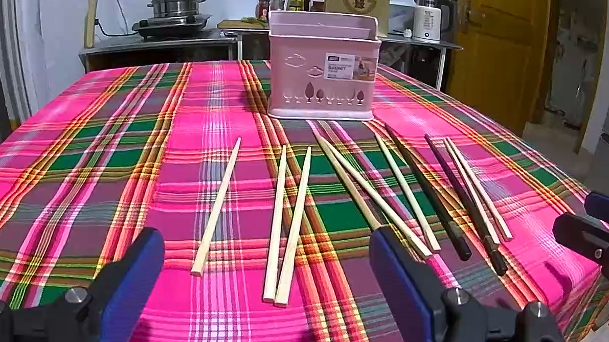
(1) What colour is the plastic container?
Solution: Light pink
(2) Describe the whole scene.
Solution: Light wooden and dark chopsticks lie on a bright plaid tablecloth, with a plastic holder standing behind them. Gripper fingers reach in from the bottom and right edges. In the background are a counter with kitchen items and a brown wooden door.
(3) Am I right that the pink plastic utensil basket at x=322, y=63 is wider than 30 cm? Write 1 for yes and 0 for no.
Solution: 0
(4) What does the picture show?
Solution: Several loose chopsticks are laid out on a table covered with a plaid cloth, in front of a plastic container.
